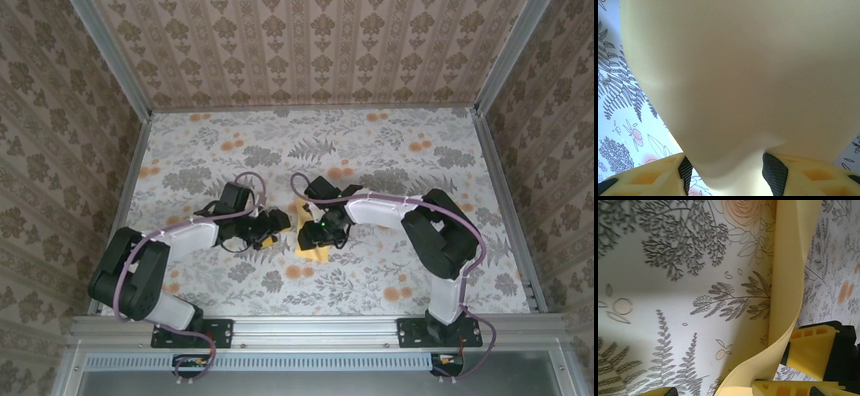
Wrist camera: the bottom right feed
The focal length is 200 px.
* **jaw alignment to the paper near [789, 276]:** 1.3 in to the right, 1.6 in up
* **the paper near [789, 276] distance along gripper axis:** 2.8 in
